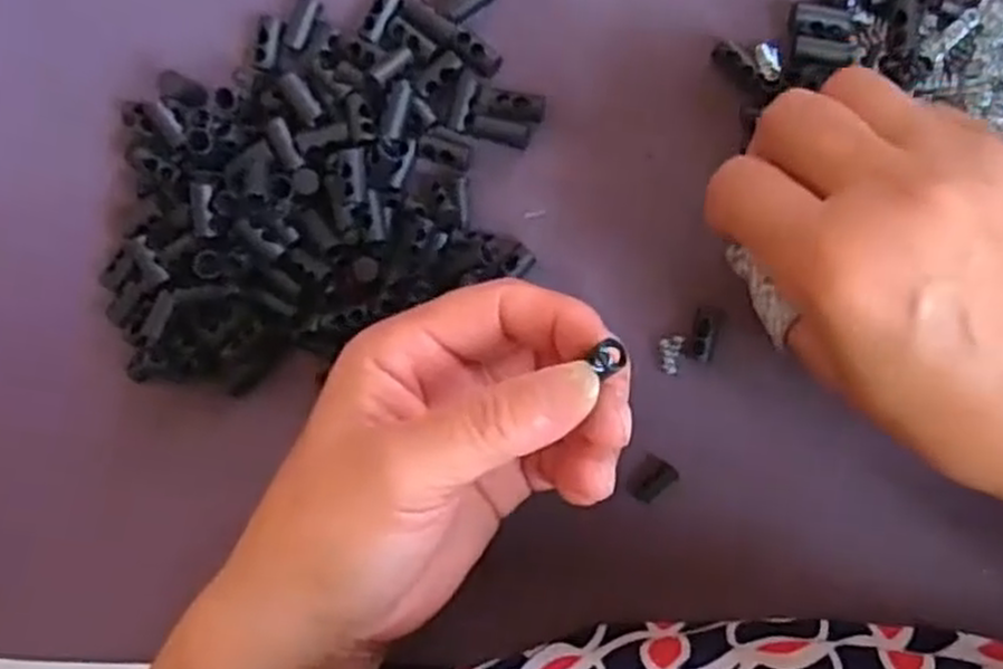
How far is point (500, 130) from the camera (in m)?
0.296
